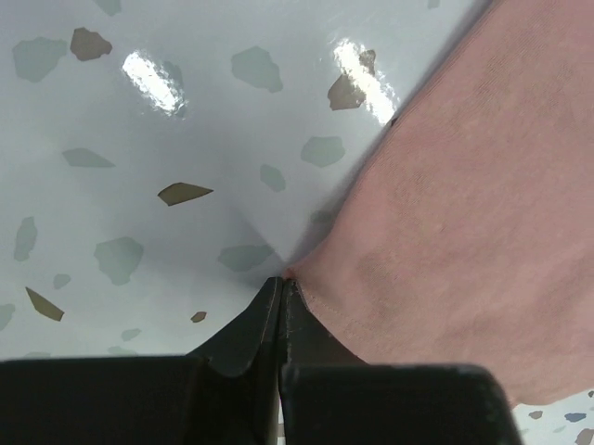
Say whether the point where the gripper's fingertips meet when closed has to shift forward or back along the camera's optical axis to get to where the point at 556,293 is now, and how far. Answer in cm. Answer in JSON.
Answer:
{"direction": "forward", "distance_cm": 2.3}

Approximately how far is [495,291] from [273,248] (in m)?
0.11

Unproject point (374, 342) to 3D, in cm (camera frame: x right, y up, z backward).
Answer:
(3.4, -5.6, -17.3)

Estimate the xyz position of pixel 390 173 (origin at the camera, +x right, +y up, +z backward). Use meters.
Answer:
(0.032, 0.019, -0.133)

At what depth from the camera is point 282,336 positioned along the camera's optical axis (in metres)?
0.09

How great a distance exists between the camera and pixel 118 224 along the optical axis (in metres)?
0.13

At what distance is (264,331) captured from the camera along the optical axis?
3.55 inches

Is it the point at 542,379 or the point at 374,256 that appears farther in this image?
the point at 542,379

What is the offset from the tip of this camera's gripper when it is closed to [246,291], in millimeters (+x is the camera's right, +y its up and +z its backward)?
(-15, -3, -3)

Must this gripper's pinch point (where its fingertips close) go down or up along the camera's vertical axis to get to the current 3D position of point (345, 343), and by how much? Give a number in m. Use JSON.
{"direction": "down", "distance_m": 0.031}

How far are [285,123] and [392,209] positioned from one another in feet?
0.17

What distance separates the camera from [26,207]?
0.12m

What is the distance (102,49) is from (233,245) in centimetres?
7.6

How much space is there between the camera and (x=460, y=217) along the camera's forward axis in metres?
0.14

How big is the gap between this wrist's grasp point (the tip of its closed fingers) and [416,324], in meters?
0.07

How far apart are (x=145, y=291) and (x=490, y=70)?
0.495 ft

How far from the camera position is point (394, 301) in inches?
6.39

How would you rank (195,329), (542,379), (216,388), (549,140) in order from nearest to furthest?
1. (216,388)
2. (549,140)
3. (195,329)
4. (542,379)

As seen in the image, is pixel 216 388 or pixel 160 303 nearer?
pixel 216 388

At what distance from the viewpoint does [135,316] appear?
151mm

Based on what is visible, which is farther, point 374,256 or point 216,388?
point 374,256

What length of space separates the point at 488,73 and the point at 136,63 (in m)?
0.11

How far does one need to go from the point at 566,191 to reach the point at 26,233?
0.681 ft

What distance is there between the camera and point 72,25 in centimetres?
10.1

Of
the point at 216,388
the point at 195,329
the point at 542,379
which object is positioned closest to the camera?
the point at 216,388

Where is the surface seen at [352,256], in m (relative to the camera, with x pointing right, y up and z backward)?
(0.020, -0.013, -0.148)

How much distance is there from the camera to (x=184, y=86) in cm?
11.2
